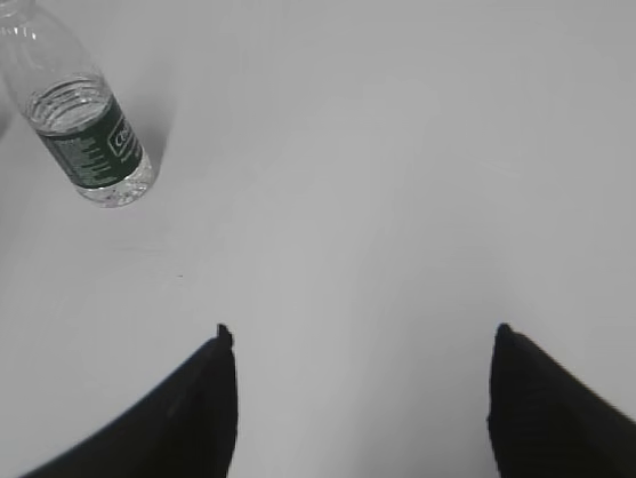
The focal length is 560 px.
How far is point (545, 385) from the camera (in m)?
0.095
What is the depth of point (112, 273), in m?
0.421
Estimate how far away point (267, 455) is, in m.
0.340
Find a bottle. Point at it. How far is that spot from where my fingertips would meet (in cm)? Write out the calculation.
Where the fingertips would meet: at (362, 371), depth ~ 12.1 cm
Bottle: at (90, 133), depth ~ 39.6 cm
Forward = object depth - fingertip depth = 39.6 - 12.1 = 27.5 cm
Right of the fingertips ~ -19.3 cm
Down from the fingertips ~ -11.0 cm
Straight-line distance = sqrt(forward**2 + right**2 + down**2) = sqrt(27.5**2 + (-19.3)**2 + (-11.0)**2) = 35.4 cm
